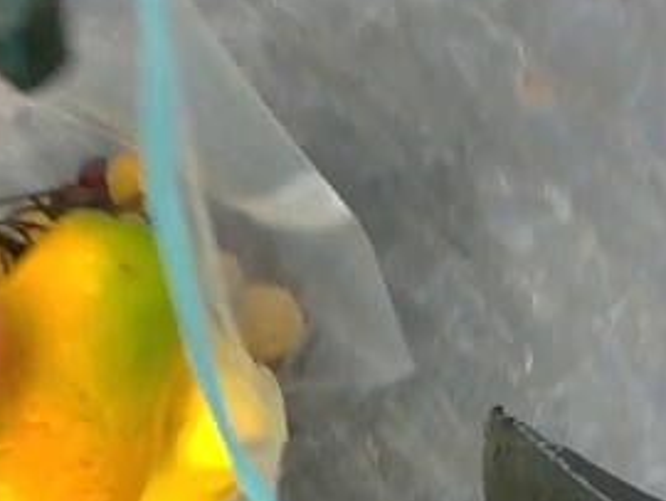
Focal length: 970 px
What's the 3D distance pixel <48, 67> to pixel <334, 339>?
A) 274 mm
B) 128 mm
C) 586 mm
A)
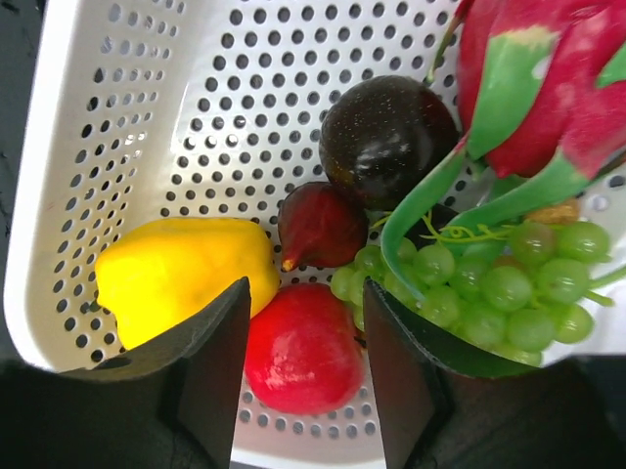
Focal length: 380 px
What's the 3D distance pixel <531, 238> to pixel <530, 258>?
9 mm
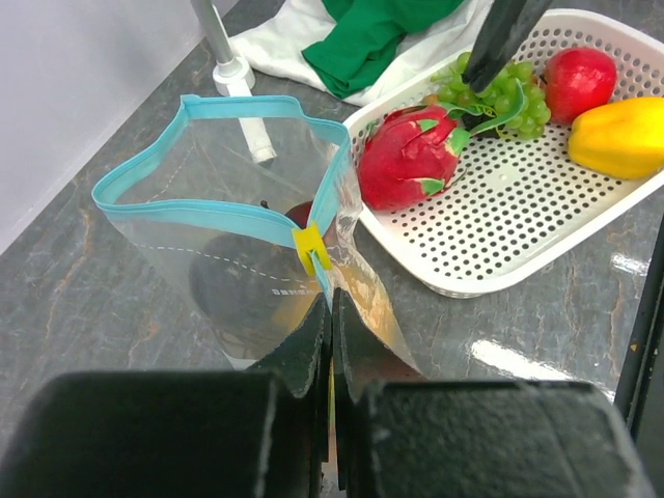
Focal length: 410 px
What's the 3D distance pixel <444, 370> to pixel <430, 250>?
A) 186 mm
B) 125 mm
B)
